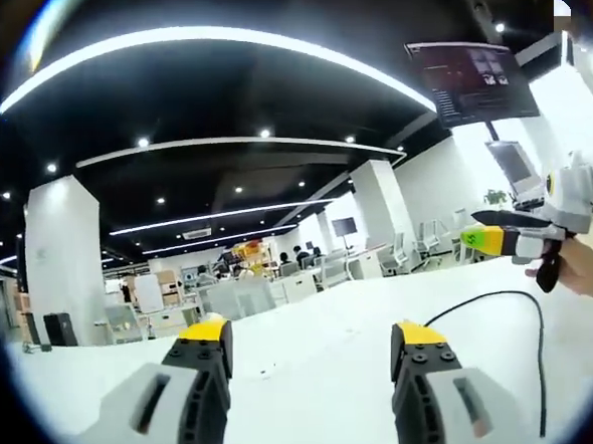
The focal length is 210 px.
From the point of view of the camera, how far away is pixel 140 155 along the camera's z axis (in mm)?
2410

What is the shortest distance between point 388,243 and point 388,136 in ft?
7.394

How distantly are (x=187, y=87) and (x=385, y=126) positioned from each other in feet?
11.156

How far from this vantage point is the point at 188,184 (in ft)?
11.998

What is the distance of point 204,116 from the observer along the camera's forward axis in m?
2.369

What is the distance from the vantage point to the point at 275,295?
231.2 centimetres

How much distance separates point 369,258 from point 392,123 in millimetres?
2570

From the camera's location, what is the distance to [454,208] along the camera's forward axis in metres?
3.850

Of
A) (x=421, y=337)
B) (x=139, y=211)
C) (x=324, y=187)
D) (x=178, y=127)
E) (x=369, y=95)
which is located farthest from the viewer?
(x=324, y=187)

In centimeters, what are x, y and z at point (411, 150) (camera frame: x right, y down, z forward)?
(280.3, -177.8, 444.3)

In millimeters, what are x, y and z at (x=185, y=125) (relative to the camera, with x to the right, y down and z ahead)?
(-1528, -1308, 2380)

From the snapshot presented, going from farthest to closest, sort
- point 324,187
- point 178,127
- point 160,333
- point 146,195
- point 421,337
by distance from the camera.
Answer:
point 324,187 → point 146,195 → point 178,127 → point 160,333 → point 421,337

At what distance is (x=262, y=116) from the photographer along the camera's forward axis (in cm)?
273.6

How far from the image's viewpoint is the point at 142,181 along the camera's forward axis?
297.6 centimetres

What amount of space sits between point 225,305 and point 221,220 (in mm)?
4339

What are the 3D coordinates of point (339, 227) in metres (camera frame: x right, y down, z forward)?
(0.887, 0.115, 4.347)

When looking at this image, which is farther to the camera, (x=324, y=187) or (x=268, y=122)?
(x=324, y=187)

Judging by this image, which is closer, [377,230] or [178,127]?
[178,127]

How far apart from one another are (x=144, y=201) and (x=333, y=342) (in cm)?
457.6

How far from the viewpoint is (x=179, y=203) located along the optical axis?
421.7 centimetres

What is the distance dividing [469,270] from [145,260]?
21.888 ft

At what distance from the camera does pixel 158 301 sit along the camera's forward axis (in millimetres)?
1796

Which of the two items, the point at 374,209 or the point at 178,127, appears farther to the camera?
the point at 374,209
